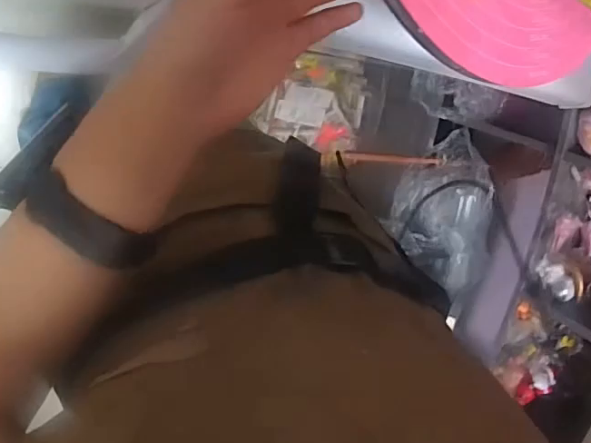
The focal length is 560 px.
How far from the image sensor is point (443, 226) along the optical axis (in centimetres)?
117.9

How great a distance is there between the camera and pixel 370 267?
35.8 cm

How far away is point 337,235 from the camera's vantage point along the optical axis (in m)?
0.377

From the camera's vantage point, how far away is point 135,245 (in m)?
0.271

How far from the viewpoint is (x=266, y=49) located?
286mm

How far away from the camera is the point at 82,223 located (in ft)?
0.848
